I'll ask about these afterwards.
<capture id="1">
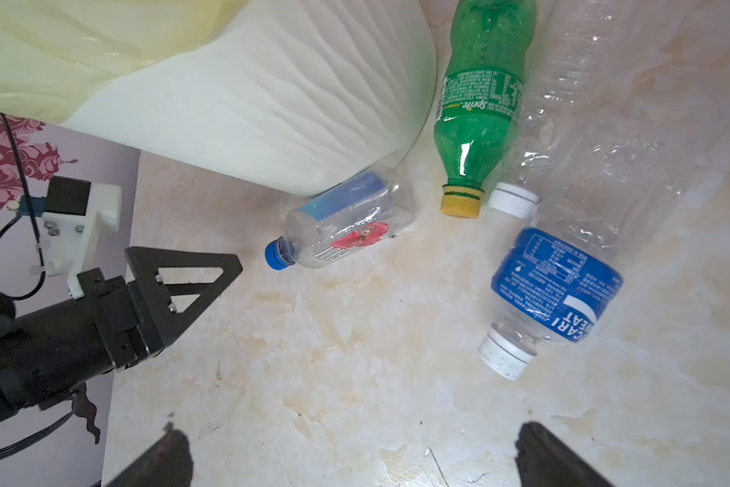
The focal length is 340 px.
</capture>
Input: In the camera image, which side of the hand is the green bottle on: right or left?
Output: right
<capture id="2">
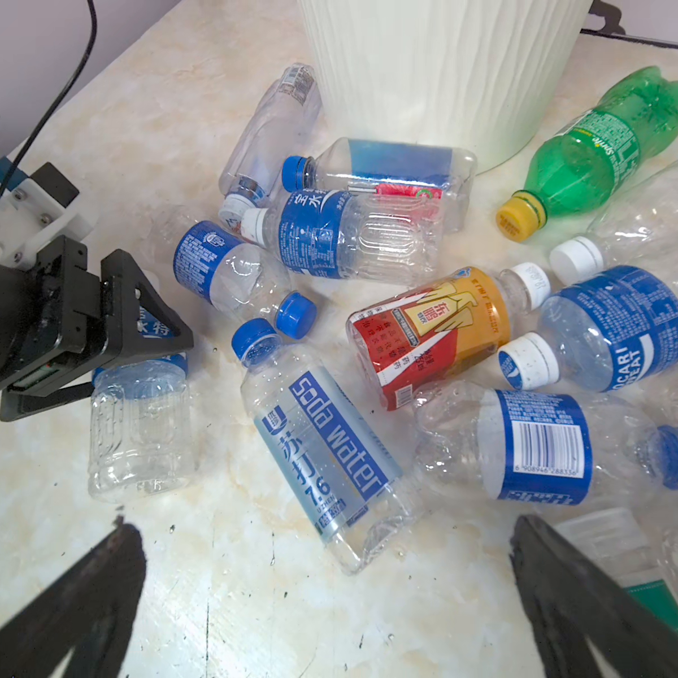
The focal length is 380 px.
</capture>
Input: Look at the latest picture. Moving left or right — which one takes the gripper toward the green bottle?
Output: right
